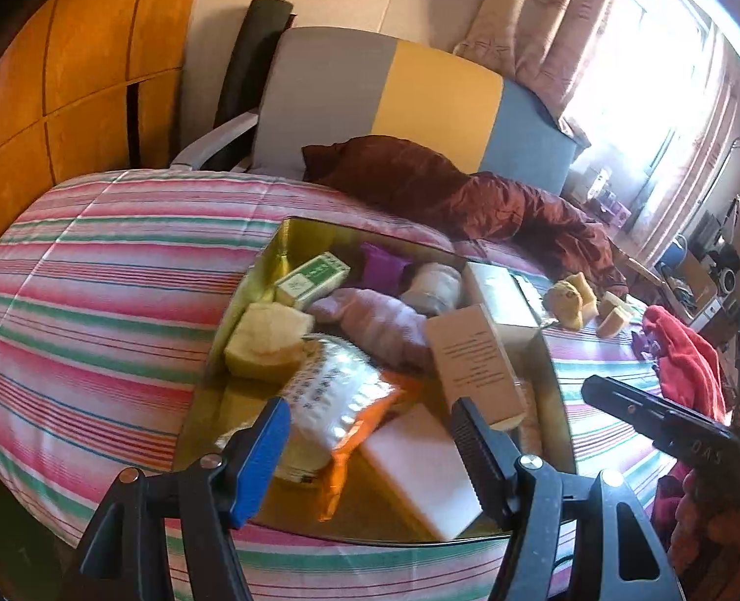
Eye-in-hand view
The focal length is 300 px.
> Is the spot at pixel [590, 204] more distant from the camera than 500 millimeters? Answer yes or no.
yes
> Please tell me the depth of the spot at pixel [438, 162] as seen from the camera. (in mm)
Maybe 425 millimeters.
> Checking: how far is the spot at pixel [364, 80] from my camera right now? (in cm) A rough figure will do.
About 75 centimeters.
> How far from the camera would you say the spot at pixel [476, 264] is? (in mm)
It's roughly 312 millimeters from the lens.
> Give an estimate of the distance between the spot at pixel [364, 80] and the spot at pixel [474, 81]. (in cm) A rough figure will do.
Roughly 35 centimeters.
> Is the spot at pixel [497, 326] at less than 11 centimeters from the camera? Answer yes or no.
no
